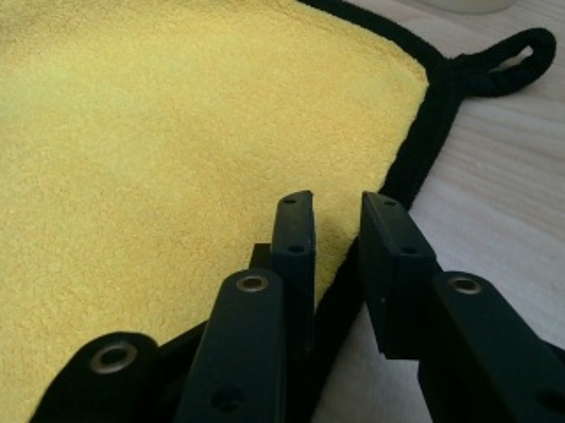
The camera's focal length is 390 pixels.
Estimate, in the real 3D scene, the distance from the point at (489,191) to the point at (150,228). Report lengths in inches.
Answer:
That's roughly 4.3 inches.
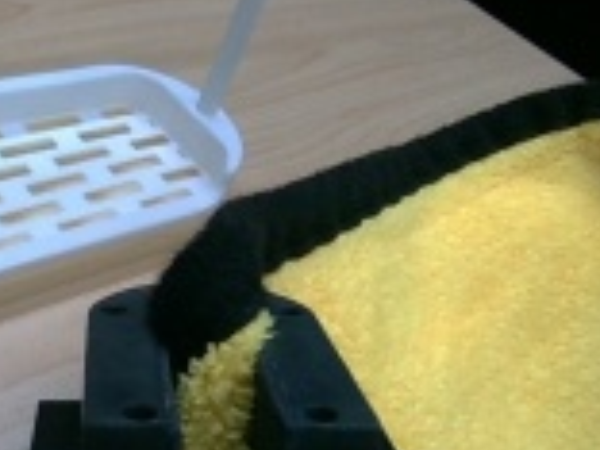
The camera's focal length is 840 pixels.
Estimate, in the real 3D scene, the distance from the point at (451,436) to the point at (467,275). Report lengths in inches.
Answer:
That's roughly 1.4 inches.
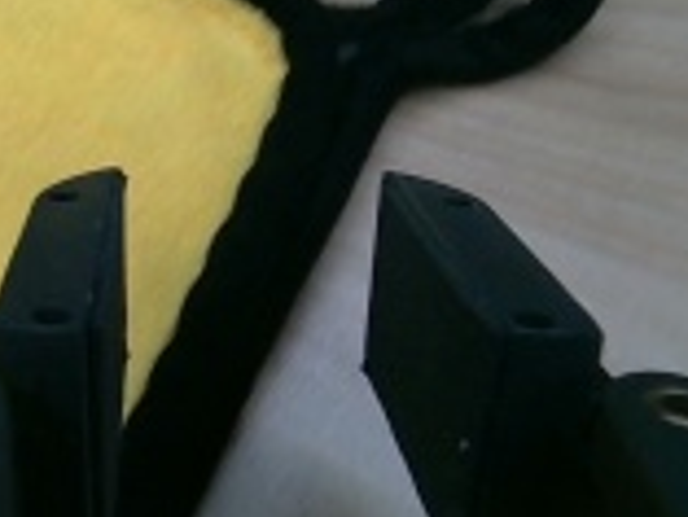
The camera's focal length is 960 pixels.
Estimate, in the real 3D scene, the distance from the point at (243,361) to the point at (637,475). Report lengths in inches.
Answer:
That's roughly 2.9 inches.
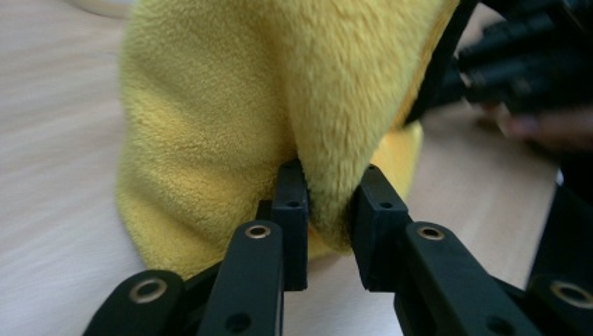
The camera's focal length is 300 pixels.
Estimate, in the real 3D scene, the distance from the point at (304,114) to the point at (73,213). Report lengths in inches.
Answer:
That's roughly 4.2 inches.
